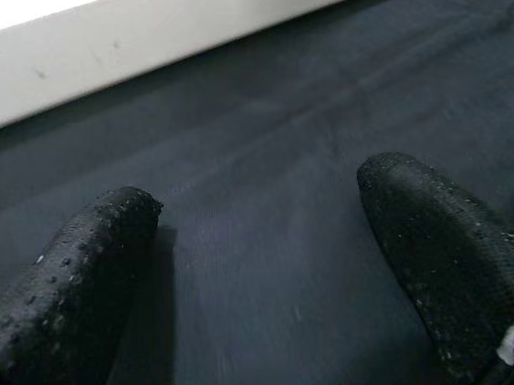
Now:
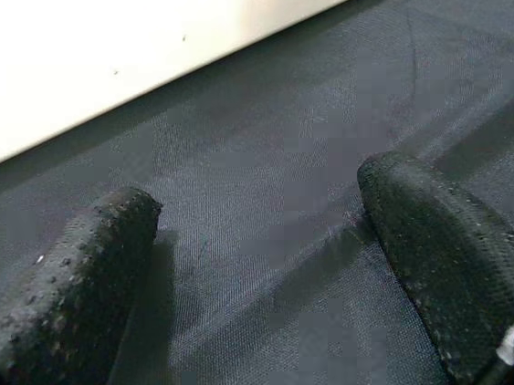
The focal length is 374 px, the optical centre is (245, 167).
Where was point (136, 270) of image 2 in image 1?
on the gripper
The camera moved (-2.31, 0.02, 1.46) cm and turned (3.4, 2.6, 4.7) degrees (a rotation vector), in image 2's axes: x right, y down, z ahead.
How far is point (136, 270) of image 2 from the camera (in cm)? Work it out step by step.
In image 1: it moves with the camera, so can't triangulate
Estimated depth: about 8.2 cm
